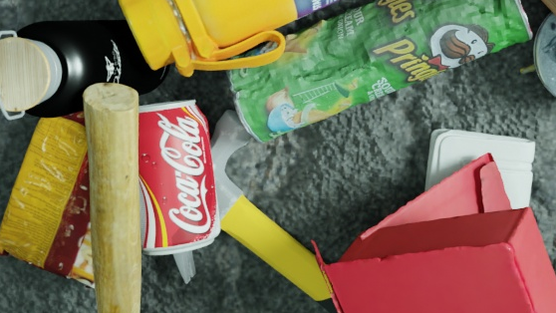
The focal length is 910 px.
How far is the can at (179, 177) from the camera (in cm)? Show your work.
Edge pixels: (175, 101), (183, 252)
Physical size: about 11.0 cm
Size in the image = sqrt((183 - 175)^2 + (252 - 101)^2) = 151 px
Depth = focal length * physical size / size in the image = 910 * 11.0 / 151 = 66.3 cm
